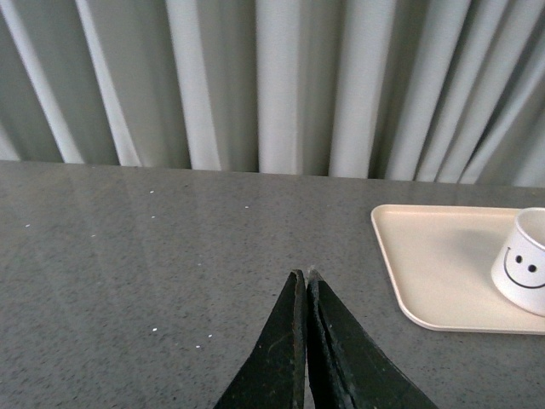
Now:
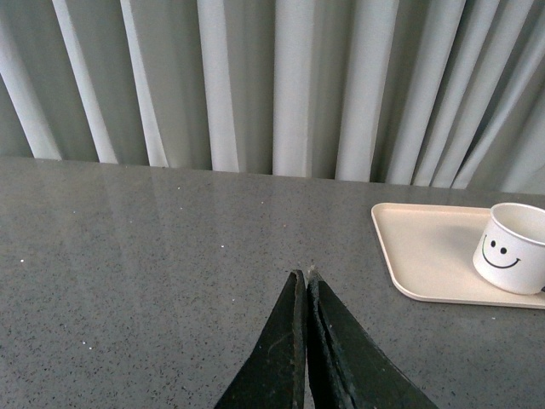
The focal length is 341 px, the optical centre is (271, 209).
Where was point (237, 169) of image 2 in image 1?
[218, 167]
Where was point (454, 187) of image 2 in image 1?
[462, 181]
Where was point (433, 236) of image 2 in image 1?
[443, 244]
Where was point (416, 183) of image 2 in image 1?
[420, 178]
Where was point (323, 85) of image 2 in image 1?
[313, 70]
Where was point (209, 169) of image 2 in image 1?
[188, 168]
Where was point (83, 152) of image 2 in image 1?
[45, 151]
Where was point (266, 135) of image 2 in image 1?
[251, 129]
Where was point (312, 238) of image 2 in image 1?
[304, 250]
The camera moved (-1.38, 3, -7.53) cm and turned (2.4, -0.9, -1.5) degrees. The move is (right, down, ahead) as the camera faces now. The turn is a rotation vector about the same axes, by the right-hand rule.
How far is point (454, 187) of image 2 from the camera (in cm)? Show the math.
In image 1: (462, 181)
Lens distortion: small
Corrected for the turn = (462, 181) rotated by (-2.4, 0.9, 1.5) degrees = (469, 200)
Disparity in x = 469 - 454 = 15 px
Pixels from centre = 469 - 271 = 198 px
Depth = (focal length * move right - pixels from centre * move ahead) / disparity = (341 * (-1.38) - 198 * (-7.53)) / 15 = (-470.58 - (-1490.94)) / 15 = 1020.36 / 15 = 68.0 cm
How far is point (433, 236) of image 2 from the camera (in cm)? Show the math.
In image 1: (443, 244)
Lens distortion: small
Corrected for the turn = (443, 244) rotated by (-2.4, 0.9, 1.5) degrees = (450, 263)
Disparity in y = 263 - 236 = 27 px
Pixels from centre = 263 - 209 = 54 px
Depth = (focal length * move down - pixels from centre * move ahead) / disparity = (341 * 3 - 54 * (-7.53)) / 27 = (1023 - (-406.62)) / 27 = 1429.62 / 27 = 52.9 cm
